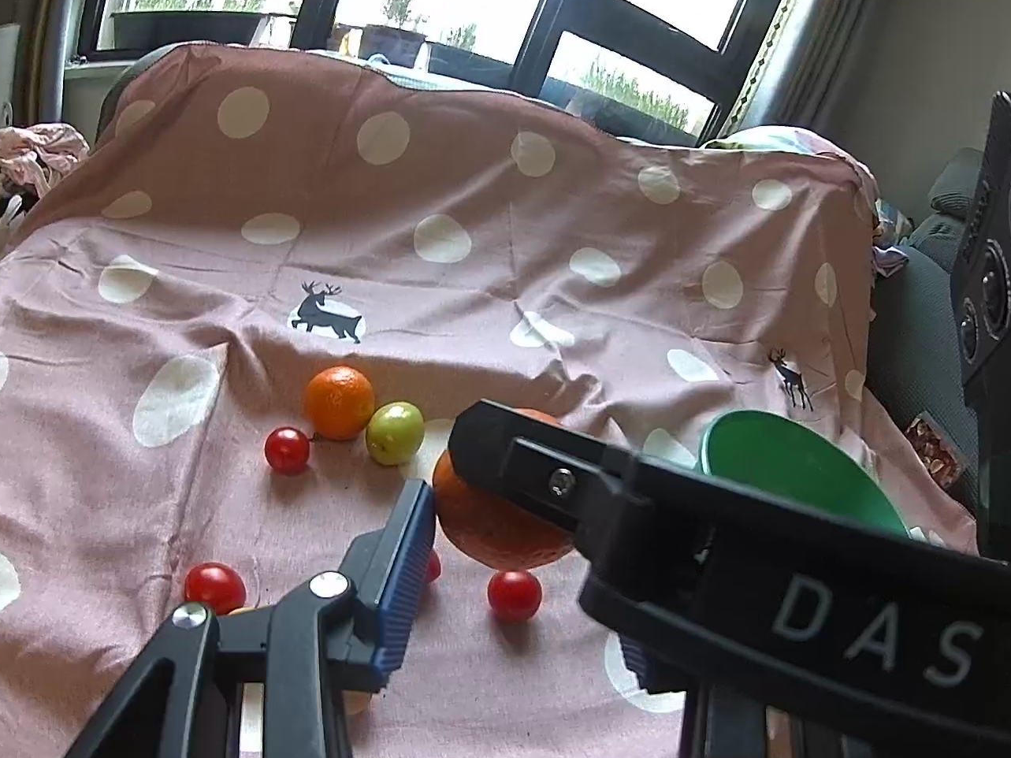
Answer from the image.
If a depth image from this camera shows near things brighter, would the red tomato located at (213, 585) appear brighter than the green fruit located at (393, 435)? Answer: yes
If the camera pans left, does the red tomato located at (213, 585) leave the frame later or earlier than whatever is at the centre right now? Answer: later
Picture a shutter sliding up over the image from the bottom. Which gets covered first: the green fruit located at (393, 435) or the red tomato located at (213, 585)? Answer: the red tomato
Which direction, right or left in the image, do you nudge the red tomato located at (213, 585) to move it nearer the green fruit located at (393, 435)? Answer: right
